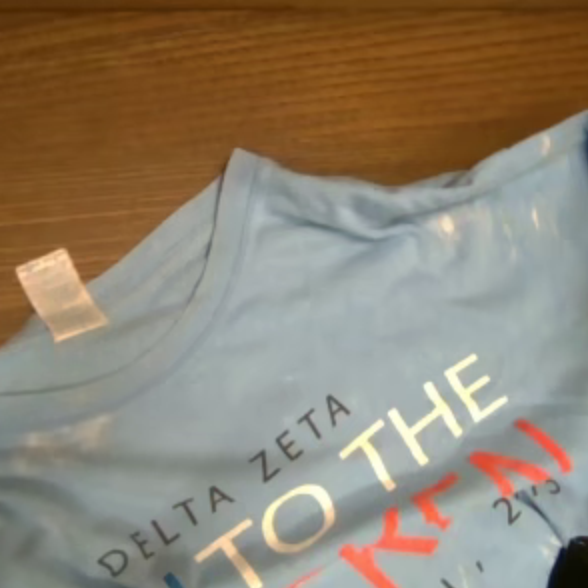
In reality, the small white rectangular label @ 49,277 is 2.5 cm wide.
The true length of the small white rectangular label @ 49,277, not its pixel size, is 4.4 cm.
